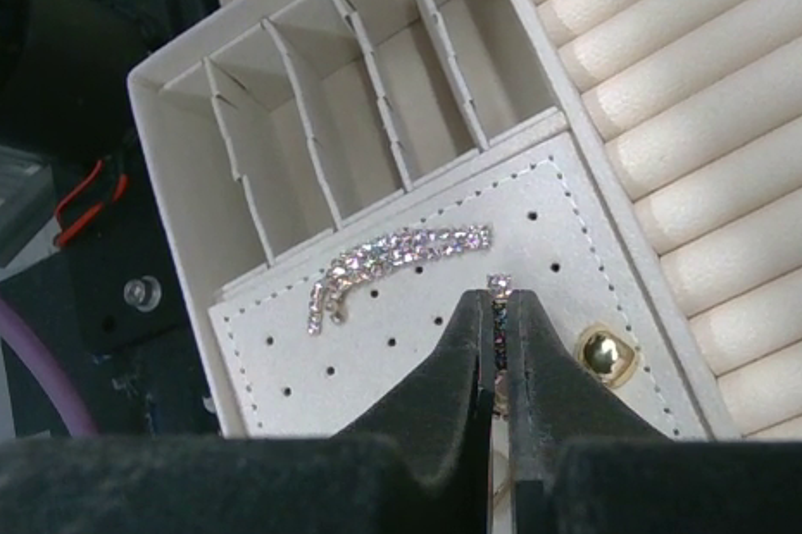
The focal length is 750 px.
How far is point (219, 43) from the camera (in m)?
0.193
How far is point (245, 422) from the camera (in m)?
0.173
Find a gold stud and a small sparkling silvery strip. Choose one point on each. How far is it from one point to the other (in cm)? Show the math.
Gold stud: pixel (604, 353), depth ≈ 15.1 cm
Small sparkling silvery strip: pixel (406, 248), depth ≈ 16.5 cm
Gap across the image ≈ 4.7 cm
Depth gap = 16.5 - 15.1 = 1.4 cm
Distance = sqrt(gap across the image^2 + depth gap^2) = sqrt(4.7^2 + 1.4^2) = 4.9 cm
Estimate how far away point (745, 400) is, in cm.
14.8
